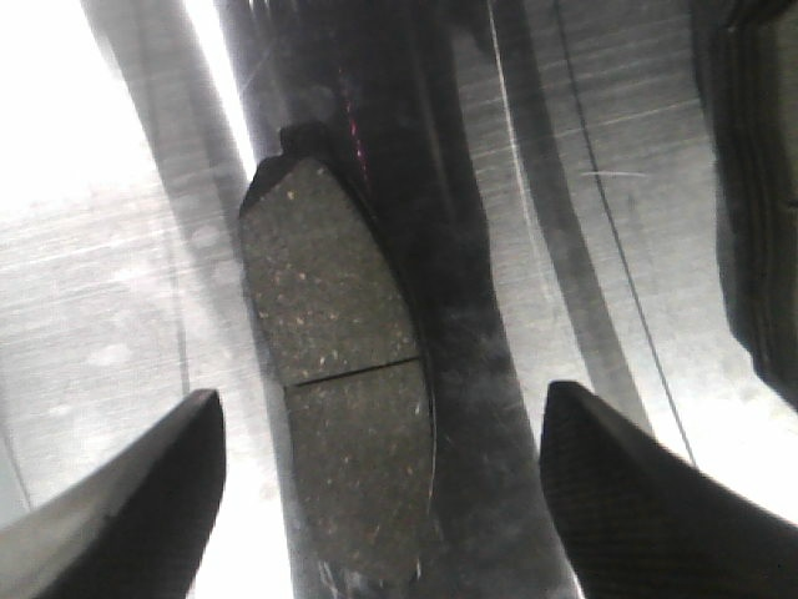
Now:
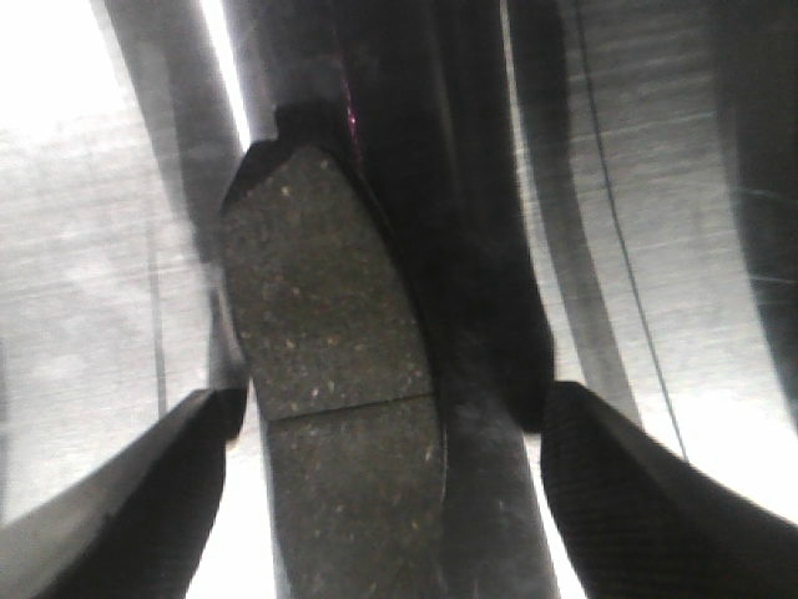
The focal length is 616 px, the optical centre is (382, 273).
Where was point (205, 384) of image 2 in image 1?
[230, 363]
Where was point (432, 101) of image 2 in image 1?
[406, 118]
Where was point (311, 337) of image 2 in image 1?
[316, 314]
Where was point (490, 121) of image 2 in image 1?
[454, 132]
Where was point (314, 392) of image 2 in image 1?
[321, 360]
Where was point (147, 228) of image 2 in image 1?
[179, 234]
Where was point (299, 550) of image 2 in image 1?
[315, 498]
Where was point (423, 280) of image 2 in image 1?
[407, 265]
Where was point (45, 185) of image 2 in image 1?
[96, 202]
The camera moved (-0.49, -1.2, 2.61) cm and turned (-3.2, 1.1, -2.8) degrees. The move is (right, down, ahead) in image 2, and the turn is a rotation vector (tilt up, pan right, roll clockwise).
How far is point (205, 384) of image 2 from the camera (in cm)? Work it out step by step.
Same point in image 1: (230, 363)
Lens distortion: small
With the camera's turn undone = (230, 363) rotated by (3.2, -1.1, 2.8) degrees = (215, 321)
Shift in y = 321 - 384 = -63 px
Pixels from centre = 321 - 273 = 48 px
Depth = (focal length * move down - pixels from centre * move ahead) / shift = (616 * (-1.2) - 48 * 2.61) / (-63) = (-739.2 - 125.28) / (-63) = -864.48 / (-63) = 13.7 cm
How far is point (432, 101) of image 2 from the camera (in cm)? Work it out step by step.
Same point in image 1: (406, 118)
Lens distortion: small
With the camera's turn undone = (406, 118) rotated by (3.2, -1.1, 2.8) degrees = (403, 82)
Shift in x = 403 - 432 = -29 px
Pixels from centre = 403 - 382 = 21 px
Depth = (focal length * move right - pixels from centre * move ahead) / shift = (616 * (-0.49) - 21 * 2.61) / (-29) = (-301.84 - 54.81) / (-29) = -356.65 / (-29) = 12.3 cm
